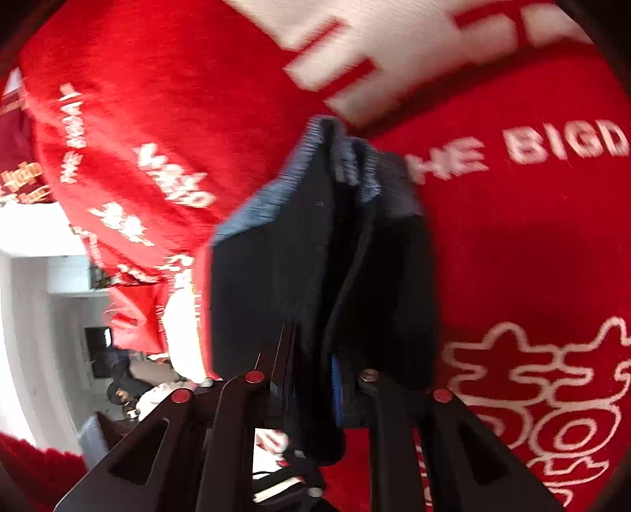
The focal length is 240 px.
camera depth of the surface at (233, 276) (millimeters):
261
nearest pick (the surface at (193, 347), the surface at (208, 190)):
surface at (208, 190)
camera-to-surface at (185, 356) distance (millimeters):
688
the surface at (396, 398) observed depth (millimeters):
64
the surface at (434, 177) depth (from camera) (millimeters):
154
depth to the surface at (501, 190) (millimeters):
115
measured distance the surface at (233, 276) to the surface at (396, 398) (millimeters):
229
